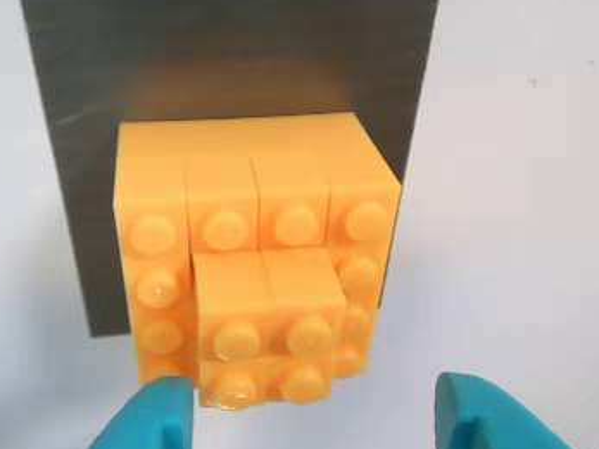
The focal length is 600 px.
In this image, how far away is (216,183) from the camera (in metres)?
0.065

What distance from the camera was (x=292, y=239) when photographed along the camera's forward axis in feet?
0.220

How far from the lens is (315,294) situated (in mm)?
64

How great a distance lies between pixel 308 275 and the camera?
6.7cm

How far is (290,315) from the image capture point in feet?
0.207

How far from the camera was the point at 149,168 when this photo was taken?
67 millimetres

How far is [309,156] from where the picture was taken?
0.236ft

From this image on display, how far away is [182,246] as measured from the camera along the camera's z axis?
0.214ft

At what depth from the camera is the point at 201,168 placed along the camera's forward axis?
68 mm
